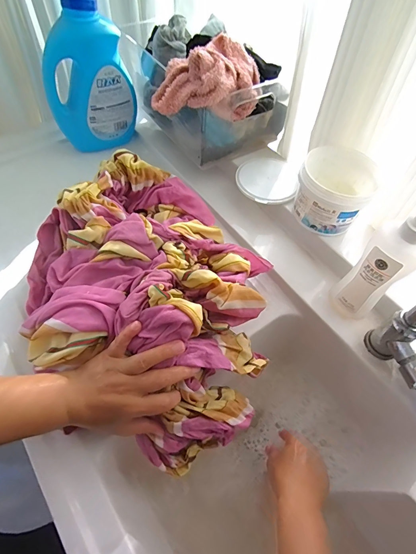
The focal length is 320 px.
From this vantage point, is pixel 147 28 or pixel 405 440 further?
pixel 147 28

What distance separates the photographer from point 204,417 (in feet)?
1.308

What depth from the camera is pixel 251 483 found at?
49.9 cm

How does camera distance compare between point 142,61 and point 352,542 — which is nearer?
point 352,542

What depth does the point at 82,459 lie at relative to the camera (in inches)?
15.55

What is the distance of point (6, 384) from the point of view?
334 millimetres

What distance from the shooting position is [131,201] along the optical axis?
20.97 inches

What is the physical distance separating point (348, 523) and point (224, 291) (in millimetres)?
415

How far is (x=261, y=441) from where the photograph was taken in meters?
0.532

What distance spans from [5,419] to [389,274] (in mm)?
471

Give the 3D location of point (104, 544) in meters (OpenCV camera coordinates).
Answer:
(-0.116, 0.299, 0.355)

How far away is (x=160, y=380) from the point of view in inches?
13.64

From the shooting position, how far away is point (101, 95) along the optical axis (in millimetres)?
643

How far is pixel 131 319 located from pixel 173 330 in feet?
0.160

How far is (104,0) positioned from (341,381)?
88.4 centimetres

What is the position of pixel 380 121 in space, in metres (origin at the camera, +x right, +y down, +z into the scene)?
(0.257, -0.232, 0.475)

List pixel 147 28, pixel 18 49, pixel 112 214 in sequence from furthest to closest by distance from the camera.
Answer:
pixel 147 28, pixel 18 49, pixel 112 214

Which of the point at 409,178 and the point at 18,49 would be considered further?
the point at 18,49

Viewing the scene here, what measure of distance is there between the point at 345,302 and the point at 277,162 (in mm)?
329

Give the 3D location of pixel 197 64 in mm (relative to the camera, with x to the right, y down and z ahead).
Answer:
(-17, -322, 483)

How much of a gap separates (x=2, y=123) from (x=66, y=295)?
0.589 meters

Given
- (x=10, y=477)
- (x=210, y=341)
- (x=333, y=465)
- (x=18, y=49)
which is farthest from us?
(x=10, y=477)

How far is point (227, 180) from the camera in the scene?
0.647 meters
